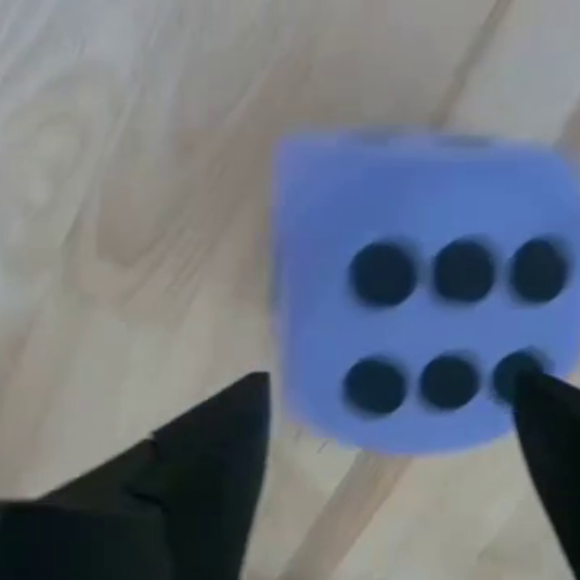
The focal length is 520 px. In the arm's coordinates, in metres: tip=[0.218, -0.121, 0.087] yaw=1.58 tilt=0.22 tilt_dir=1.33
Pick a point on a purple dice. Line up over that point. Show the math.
Purple dice: at (439, 227)
Where the gripper would land: (376, 363)
Offset right in the image ≈ 0.013 m
Offset up in the image ≈ 0.031 m
Image right, in the arm's axes = (cos(yaw), sin(yaw)) = (cos(1.58), sin(1.58)) = (-0.009, 1.000)
Image up, in the arm's axes = (-sin(yaw), cos(yaw)) = (-1.000, -0.009)
Move = offset right × image right + offset up × image up = 0.013 × (-0.009, 1.000) + 0.031 × (-1.000, -0.009) = (-0.031, 0.013) m
Goal = tip + move = (0.218, -0.121) + (-0.031, 0.013) = (0.187, -0.108) m
Length of the move = √((-0.031)² + 0.013²) = 0.034 m
Already lined up (within 0.02 m)? 0.034 ≥ 0.02, so no
